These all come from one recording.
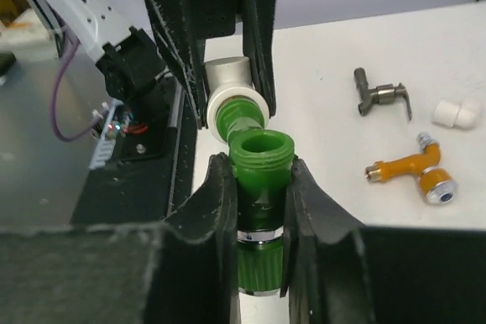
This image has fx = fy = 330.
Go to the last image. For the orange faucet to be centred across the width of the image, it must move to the left.
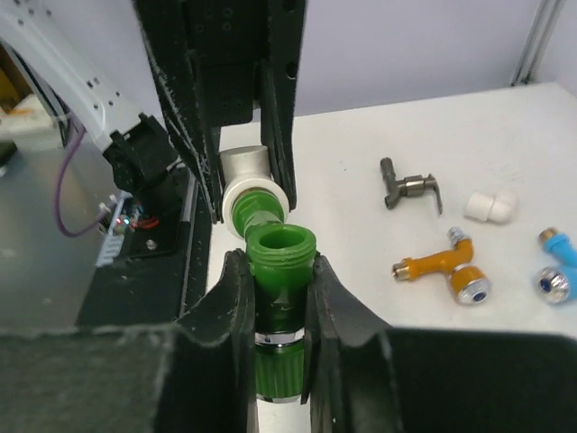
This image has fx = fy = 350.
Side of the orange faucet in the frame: right.
